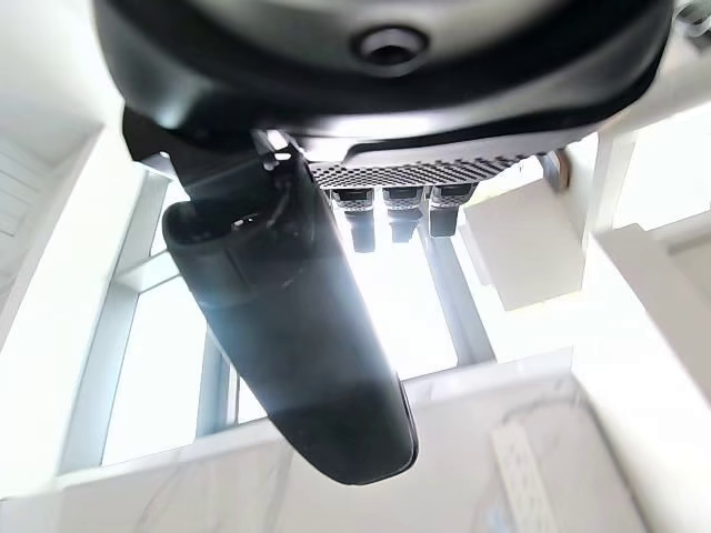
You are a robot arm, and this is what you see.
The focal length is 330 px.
Q1. How far off is the surface at <699, 308> from the surface at <320, 370>?
A: 220 mm B: 316 mm
A1. B

Q2. I want to know how far the surface at <619, 321> is from the camera.
A: 266 mm B: 187 mm C: 378 mm
A2. A

Q3. The surface at <646, 459> from the surface at <223, 224>, distance?
A: 697 mm B: 483 mm
A3. B

Q4. Say whether the surface at <699, 308> is located less than 400 mm from the camera that shot this.
A: Yes B: No
A4. A

Q5. depth from camera for the surface at <320, 370>
A: 77 mm B: 123 mm
A5. A

Q6. whats closer to the camera the surface at <646, 459> or the surface at <223, 224>
A: the surface at <646, 459> B: the surface at <223, 224>
A6. B

Q7. How far off is the surface at <291, 154> from the surface at <317, 193>?
A7. 9 mm

Q8. Depth estimate for the surface at <317, 193>, please.
A: 100 mm B: 67 mm C: 150 mm
A8. B

